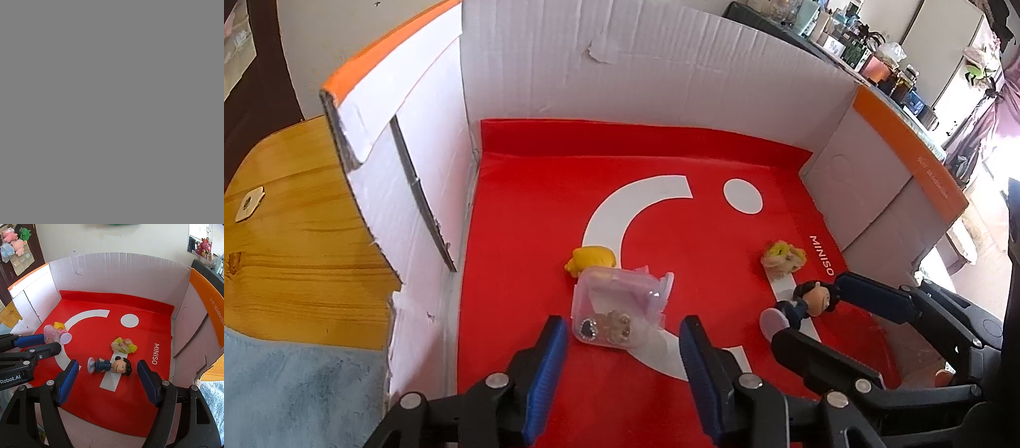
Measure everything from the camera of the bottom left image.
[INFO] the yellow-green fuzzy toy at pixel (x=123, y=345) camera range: 14cm.
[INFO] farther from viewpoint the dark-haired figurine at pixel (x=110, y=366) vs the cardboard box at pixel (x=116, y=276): The cardboard box.
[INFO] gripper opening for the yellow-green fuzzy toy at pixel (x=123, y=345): 2cm.
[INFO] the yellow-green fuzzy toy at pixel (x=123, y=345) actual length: 4cm.
